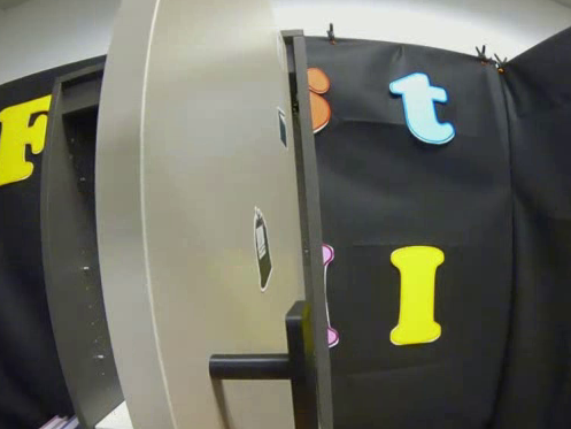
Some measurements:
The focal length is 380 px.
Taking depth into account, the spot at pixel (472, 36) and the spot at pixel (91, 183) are 129.8 cm apart.
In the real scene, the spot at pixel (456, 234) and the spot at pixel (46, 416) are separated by 132.7 cm, point to point.
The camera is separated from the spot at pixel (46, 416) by 76.3 cm.
